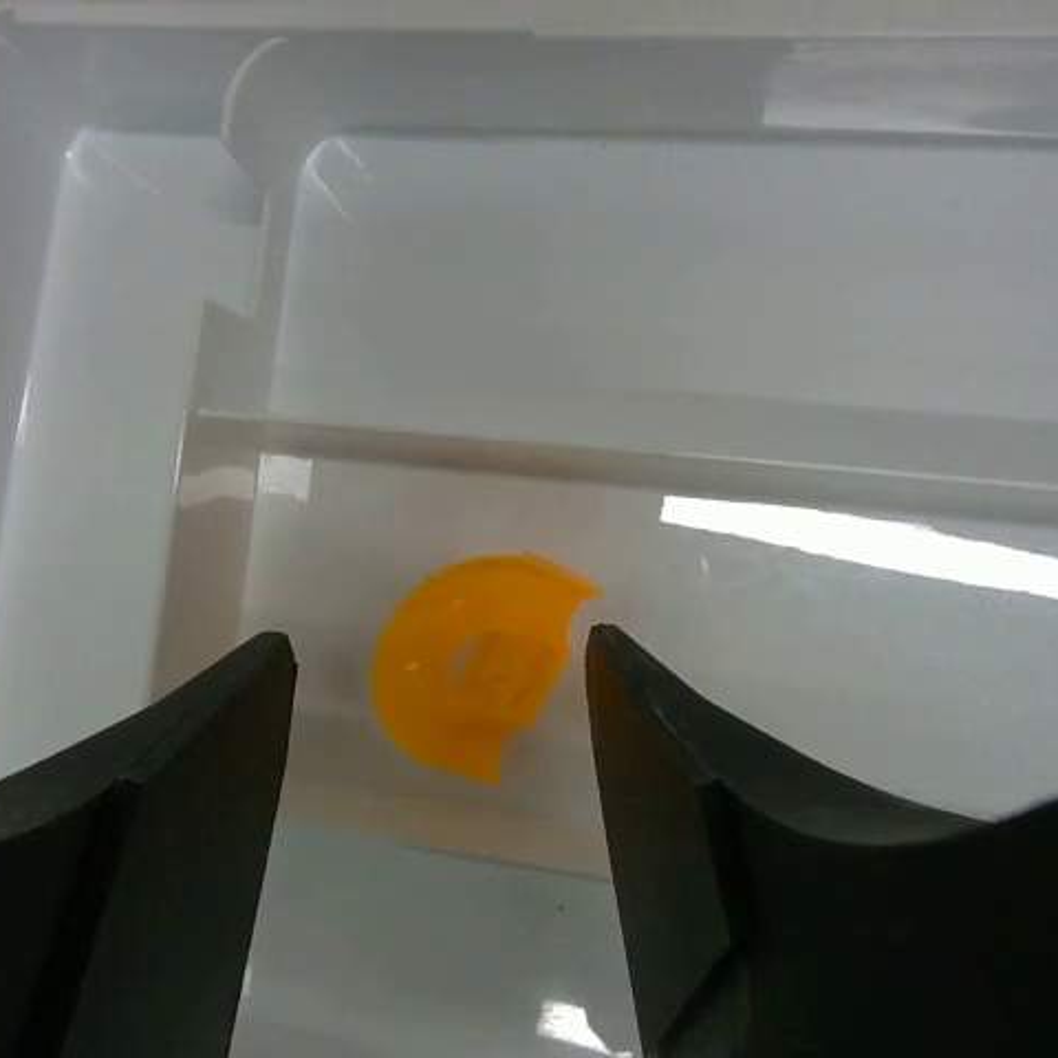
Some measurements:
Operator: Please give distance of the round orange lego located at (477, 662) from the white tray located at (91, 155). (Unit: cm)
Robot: 16.8 centimetres.
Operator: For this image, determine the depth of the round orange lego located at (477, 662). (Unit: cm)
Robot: 18.8 centimetres.
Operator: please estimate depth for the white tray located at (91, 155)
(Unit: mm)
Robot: 228 millimetres.
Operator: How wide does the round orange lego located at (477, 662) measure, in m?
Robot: 0.038 metres.
